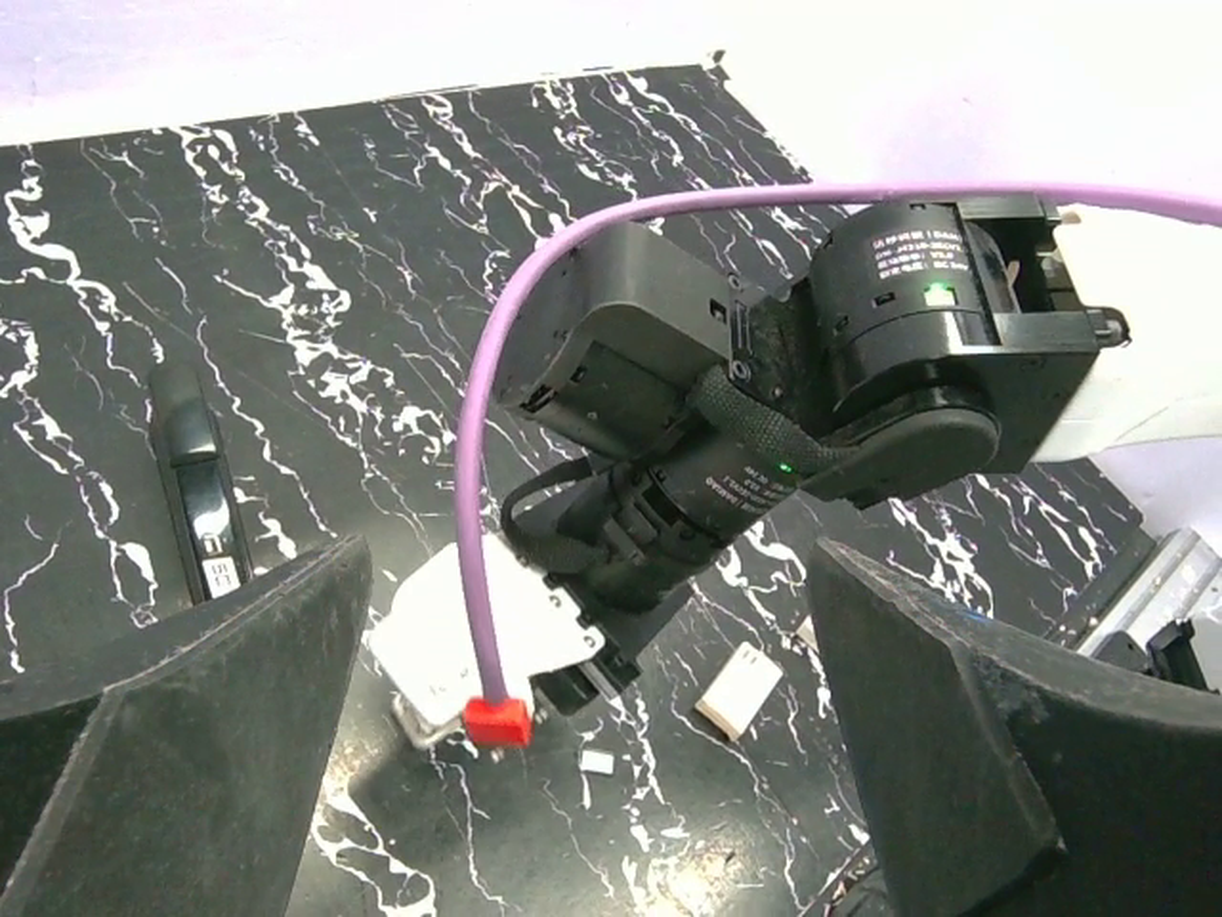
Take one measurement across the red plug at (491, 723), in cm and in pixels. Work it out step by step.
Physical span ≈ 2.0 cm
Edges: (464, 723), (531, 723)
Span in the image = 531 - 464 = 67 px
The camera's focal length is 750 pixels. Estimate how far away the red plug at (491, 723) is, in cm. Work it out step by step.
Depth = focal length · physical span / span in the image = 750 · 2.0 / 67 = 22.4 cm
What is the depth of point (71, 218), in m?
0.506
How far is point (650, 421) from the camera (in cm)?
23.9
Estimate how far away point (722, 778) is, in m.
0.447
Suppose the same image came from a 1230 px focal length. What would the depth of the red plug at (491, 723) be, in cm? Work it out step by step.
Depth = focal length · physical span / span in the image = 1230 · 2.0 / 67 = 36.7 cm
